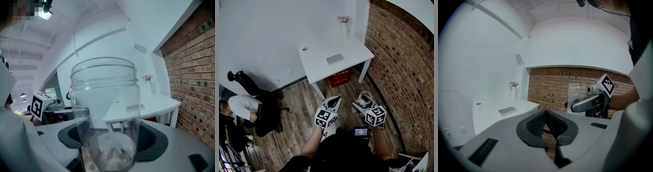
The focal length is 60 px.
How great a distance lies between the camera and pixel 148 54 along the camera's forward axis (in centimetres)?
71.5

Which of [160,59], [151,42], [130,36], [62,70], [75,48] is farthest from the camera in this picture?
[62,70]

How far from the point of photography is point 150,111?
411mm

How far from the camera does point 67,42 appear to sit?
1.30 m

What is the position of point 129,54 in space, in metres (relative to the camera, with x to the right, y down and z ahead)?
(0.379, -0.575, 0.934)

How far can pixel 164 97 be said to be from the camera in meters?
0.53

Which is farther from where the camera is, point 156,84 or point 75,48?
point 75,48

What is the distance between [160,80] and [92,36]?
5.229 feet

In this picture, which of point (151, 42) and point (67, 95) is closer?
point (151, 42)

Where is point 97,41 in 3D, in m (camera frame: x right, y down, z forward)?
(-0.219, -0.981, 1.085)

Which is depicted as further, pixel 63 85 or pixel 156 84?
pixel 63 85

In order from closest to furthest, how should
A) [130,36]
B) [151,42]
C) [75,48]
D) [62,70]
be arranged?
1. [151,42]
2. [130,36]
3. [75,48]
4. [62,70]

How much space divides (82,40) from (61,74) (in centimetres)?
112.8

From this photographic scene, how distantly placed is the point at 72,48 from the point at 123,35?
4.177 feet

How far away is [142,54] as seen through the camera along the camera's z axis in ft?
2.81

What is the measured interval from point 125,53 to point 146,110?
3.190 feet

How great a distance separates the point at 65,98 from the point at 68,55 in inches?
49.83

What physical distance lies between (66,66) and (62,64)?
0.875 feet

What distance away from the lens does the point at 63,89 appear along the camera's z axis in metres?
1.55

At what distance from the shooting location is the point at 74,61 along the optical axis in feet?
4.32

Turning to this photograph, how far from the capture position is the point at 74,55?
4.281ft

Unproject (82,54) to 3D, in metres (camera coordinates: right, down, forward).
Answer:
(-0.588, -0.751, 1.221)

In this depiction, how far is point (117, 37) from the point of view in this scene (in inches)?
37.70
